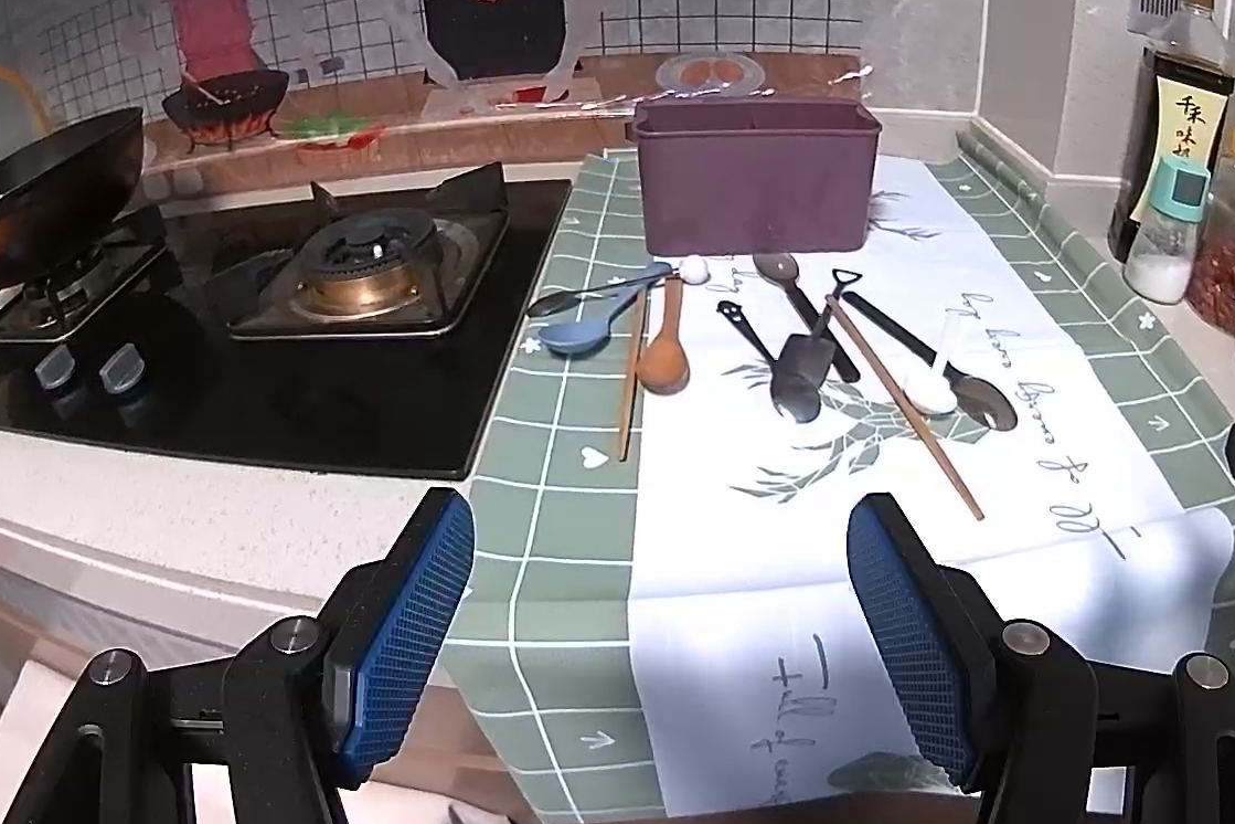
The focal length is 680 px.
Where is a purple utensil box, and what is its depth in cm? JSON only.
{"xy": [737, 172], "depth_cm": 50.4}
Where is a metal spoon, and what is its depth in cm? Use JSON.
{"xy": [779, 267], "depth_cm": 51.6}
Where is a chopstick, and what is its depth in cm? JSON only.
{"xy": [841, 313], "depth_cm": 45.2}
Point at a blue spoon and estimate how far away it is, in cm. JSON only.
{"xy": [577, 337], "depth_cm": 42.9}
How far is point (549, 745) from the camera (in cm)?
27.7
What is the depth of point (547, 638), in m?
0.254
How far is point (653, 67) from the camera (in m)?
0.706
